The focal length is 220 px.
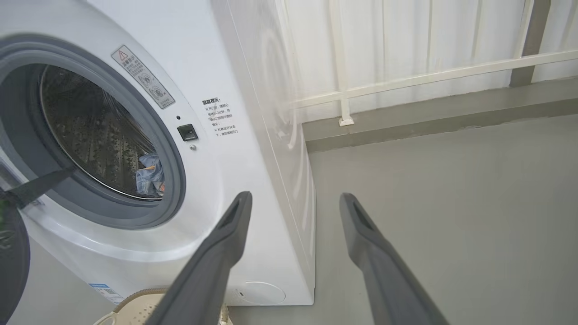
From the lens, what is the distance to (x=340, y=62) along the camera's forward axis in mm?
960

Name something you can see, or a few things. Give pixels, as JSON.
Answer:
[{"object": "door", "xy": [11, 262]}]

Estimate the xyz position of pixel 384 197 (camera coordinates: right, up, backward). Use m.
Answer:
(0.307, -0.115, -0.723)

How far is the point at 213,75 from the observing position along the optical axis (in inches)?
9.31

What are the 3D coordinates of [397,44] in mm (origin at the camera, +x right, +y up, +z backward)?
(467, 517, -948)

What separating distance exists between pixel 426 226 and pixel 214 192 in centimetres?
55.4

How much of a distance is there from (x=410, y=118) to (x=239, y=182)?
0.98 metres

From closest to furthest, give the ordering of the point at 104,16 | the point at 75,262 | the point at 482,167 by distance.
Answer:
1. the point at 104,16
2. the point at 75,262
3. the point at 482,167

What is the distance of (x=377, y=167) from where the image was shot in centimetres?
88.1

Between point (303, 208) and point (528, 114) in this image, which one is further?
point (528, 114)

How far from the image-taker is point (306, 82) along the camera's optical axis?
42.50 inches

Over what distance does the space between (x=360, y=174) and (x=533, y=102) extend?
32.68 inches

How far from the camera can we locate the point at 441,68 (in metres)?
0.98

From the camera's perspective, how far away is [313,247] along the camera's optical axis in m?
0.57

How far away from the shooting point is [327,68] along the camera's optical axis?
40.84 inches

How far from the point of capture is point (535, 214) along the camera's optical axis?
53.2cm

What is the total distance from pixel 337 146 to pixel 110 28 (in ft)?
3.05

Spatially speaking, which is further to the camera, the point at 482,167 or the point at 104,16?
the point at 482,167
